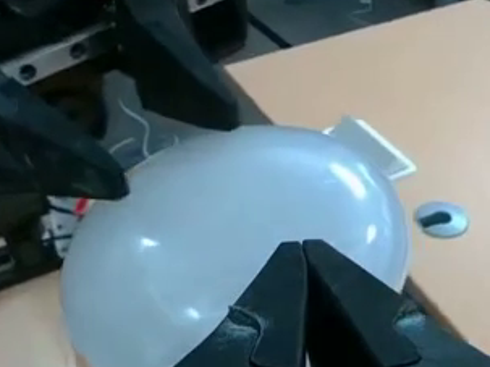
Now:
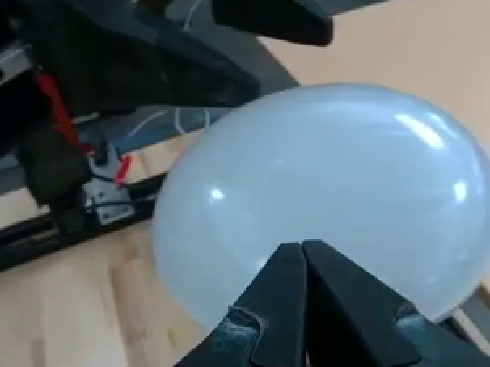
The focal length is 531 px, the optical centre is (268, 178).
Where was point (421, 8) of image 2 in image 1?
[384, 40]
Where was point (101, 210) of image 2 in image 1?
[58, 243]
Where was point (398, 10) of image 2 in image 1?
[362, 41]
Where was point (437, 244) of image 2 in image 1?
hidden
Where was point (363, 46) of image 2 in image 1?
[327, 76]
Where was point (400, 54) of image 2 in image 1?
[363, 84]
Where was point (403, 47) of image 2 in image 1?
[366, 78]
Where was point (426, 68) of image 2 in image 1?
[388, 99]
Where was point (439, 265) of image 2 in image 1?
hidden
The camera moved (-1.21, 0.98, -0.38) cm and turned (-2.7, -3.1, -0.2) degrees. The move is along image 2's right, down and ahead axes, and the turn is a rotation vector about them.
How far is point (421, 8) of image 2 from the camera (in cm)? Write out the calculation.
In image 1: (384, 40)
Lens distortion: small
Without the rotation = (384, 40) rotated by (2.7, 3.1, 0.2) degrees = (417, 11)
Disparity in x = 417 - 421 = -4 px, too small to triangulate
Depth by eye: about 120.8 cm
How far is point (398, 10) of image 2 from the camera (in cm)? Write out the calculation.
In image 1: (362, 41)
Lens distortion: small
Without the rotation = (362, 41) rotated by (2.7, 3.1, 0.2) degrees = (394, 13)
Disparity in x = 394 - 398 = -4 px, too small to triangulate
Depth by eye: about 121.5 cm
